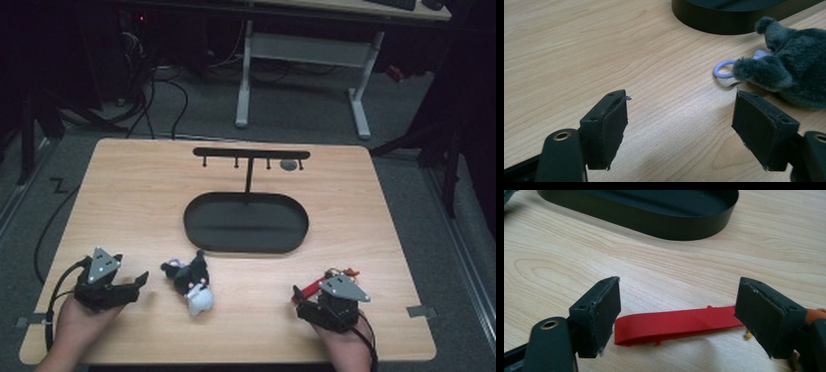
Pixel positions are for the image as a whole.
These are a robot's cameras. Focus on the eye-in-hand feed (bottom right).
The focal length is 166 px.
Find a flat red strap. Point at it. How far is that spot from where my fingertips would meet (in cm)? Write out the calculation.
Where the fingertips would meet: pixel (677, 290), depth ≈ 11.2 cm
Flat red strap: pixel (679, 324), depth ≈ 11.2 cm
Ahead = object depth - fingertip depth = 11.2 - 11.2 = 0.0 cm
Right of the fingertips ≈ 0.1 cm
Down from the fingertips ≈ 2.3 cm
Distance = sqrt(ahead^2 + right^2 + down^2) = sqrt(0.0^2 + 0.1^2 + 2.3^2) = 2.3 cm
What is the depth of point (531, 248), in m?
0.165
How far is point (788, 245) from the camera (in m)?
0.196
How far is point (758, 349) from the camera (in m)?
0.119
